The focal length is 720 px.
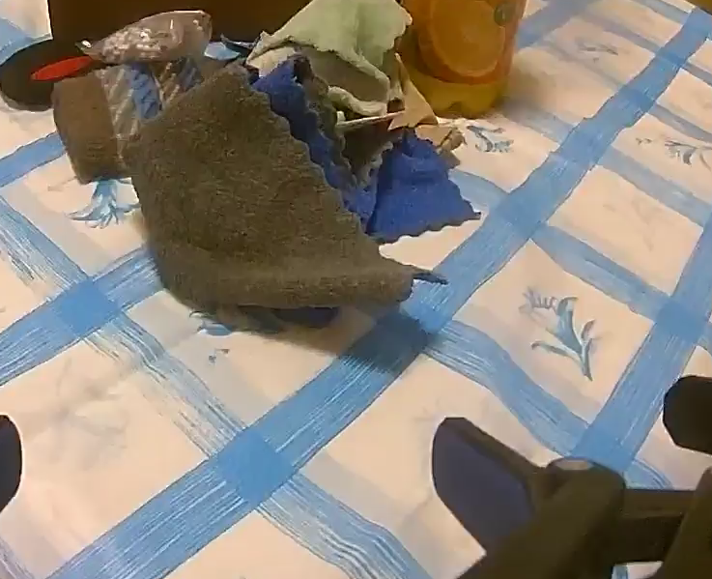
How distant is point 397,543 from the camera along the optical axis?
27.3 cm

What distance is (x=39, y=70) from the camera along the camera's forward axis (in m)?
0.438

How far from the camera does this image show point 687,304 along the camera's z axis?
0.388 meters

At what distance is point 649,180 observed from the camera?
1.518 feet

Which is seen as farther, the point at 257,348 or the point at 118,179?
the point at 118,179

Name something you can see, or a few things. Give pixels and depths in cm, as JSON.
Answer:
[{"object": "blue cloth", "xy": [415, 192], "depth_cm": 41.4}, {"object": "grey towel", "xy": [247, 207], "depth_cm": 32.4}, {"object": "pale green cloth", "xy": [349, 23], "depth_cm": 39.6}, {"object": "blue checked tablecloth", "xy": [150, 412], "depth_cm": 29.5}]

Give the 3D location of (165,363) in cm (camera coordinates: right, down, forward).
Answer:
(-8.4, 3.4, 31.2)

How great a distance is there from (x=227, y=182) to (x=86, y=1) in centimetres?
24.7

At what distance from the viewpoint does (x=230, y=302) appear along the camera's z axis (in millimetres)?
328

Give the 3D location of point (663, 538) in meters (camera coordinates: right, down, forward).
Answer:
(0.045, 0.036, 0.093)

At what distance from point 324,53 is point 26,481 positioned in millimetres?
269

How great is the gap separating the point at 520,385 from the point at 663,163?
238mm

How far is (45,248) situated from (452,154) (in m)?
0.256

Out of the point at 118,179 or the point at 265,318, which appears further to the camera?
the point at 118,179

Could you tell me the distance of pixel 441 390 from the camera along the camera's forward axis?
12.94 inches

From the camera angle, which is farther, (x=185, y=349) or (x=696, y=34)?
(x=696, y=34)

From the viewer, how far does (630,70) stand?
0.576 m

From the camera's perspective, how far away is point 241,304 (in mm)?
327
